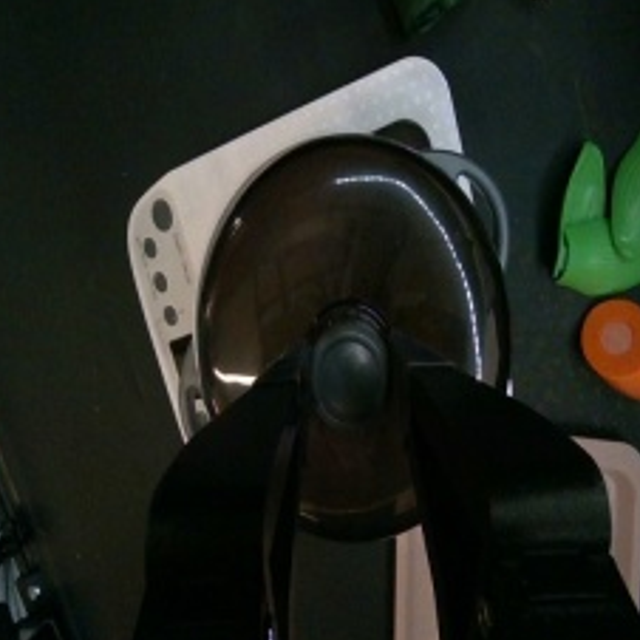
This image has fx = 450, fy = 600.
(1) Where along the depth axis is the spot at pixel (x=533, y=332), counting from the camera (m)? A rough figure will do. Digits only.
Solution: 0.28
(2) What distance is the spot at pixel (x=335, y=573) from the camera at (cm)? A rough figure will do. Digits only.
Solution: 30
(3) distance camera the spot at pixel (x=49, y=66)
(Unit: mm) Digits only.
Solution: 269
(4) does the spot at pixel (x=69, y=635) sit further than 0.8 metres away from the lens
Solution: no
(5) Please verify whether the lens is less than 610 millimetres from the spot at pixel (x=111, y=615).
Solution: yes
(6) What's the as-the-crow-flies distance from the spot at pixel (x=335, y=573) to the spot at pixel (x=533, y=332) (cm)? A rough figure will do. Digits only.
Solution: 17
